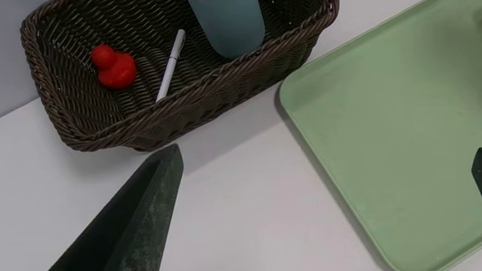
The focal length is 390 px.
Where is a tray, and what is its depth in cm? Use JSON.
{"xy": [423, 93], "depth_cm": 43.5}
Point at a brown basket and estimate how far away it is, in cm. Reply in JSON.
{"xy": [123, 10], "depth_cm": 45.0}
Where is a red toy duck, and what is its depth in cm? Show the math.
Position in the image: (116, 65)
Edges: (107, 45), (122, 88)
Apparent size = sqrt((122 - 107)**2 + (88 - 45)**2) = 46 px
Real size ~ 5.0 cm
Depth = focal length * real size / apparent size = 390 * 5.0 / 46 = 42.4 cm
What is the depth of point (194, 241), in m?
0.411
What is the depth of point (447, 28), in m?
0.463
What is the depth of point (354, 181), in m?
0.408
